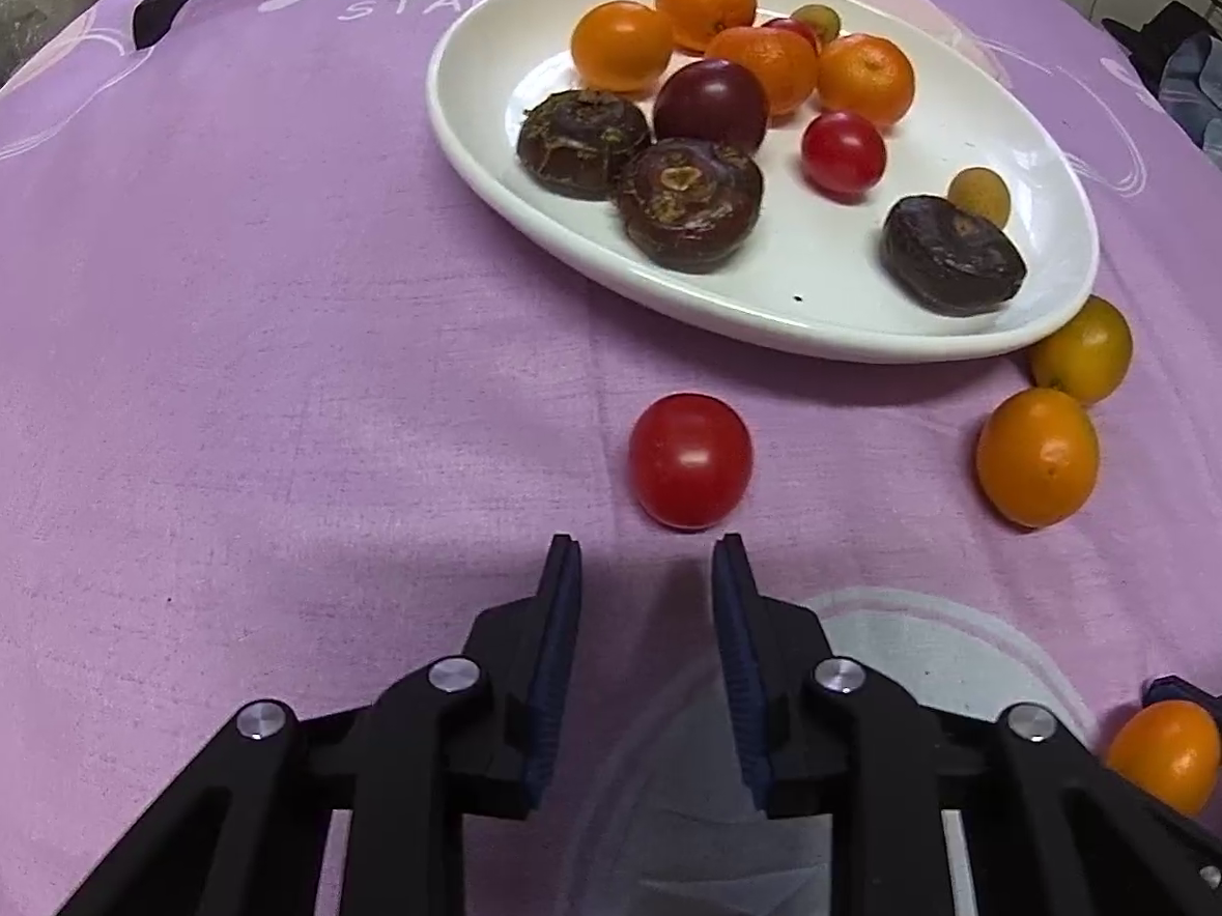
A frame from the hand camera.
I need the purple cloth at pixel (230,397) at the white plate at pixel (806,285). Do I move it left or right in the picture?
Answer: Right.
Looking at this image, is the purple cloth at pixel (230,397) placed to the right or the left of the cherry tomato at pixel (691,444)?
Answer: Left.
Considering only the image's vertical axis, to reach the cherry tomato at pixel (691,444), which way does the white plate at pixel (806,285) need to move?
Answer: Down.
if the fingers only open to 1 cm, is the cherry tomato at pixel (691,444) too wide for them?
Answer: Yes.
